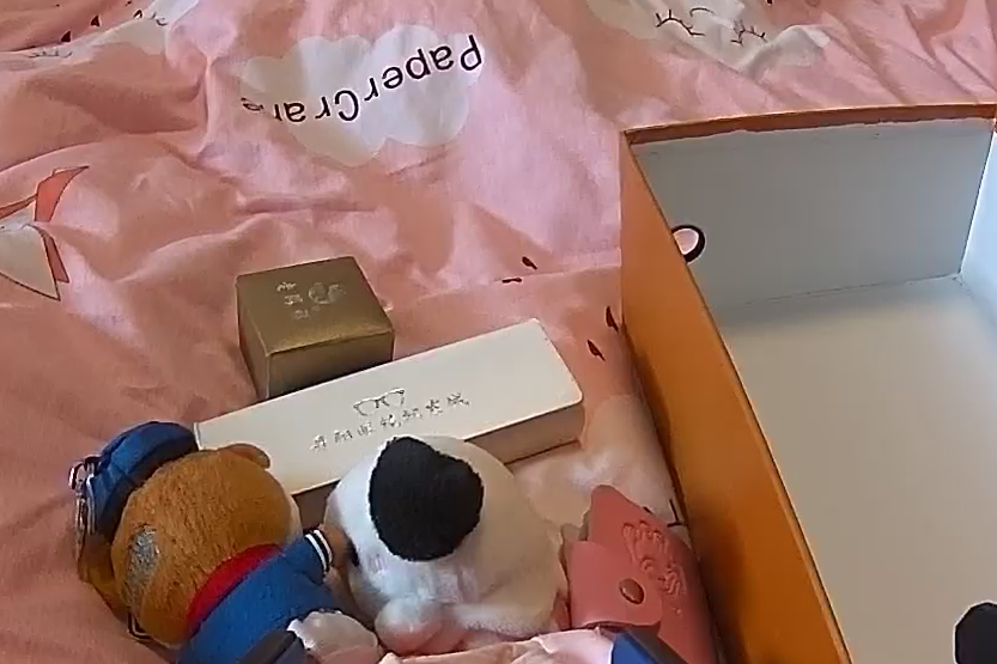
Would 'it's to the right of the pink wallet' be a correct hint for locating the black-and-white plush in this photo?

no

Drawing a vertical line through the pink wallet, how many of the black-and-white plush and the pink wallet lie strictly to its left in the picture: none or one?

one

